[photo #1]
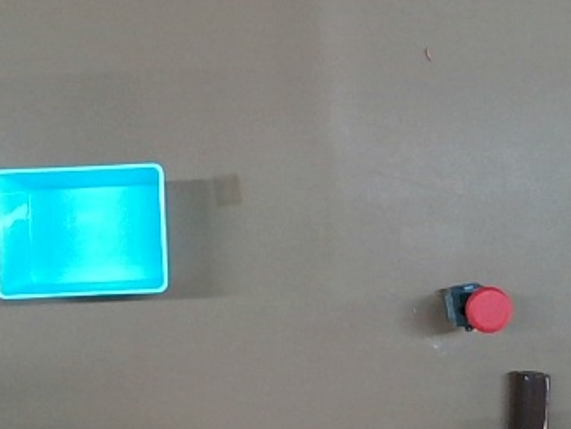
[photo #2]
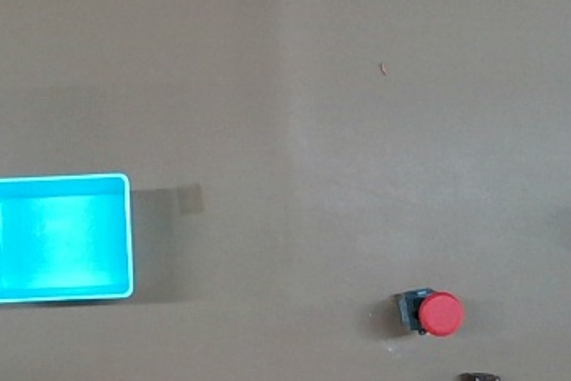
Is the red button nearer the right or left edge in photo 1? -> right
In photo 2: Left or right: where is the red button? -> right
